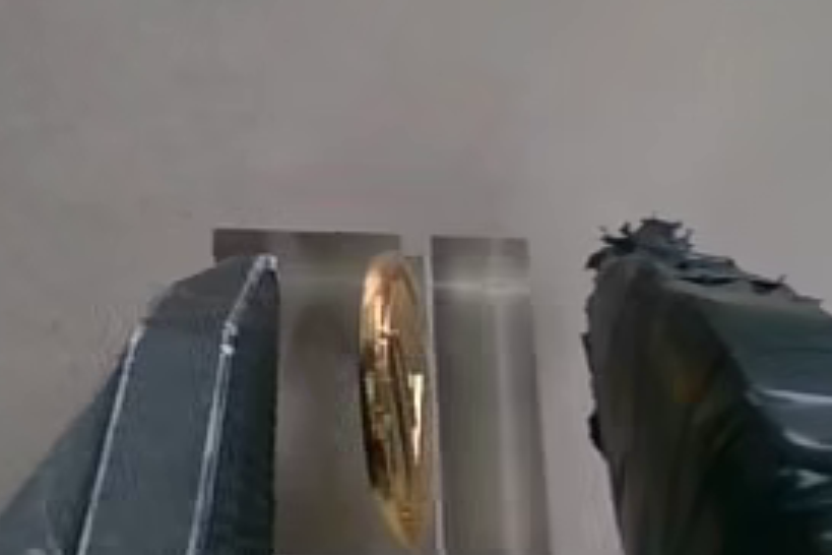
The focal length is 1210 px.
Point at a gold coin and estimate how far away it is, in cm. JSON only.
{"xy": [400, 452], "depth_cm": 11.7}
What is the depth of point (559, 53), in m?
0.152
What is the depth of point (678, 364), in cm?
8.0
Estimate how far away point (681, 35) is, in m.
0.158
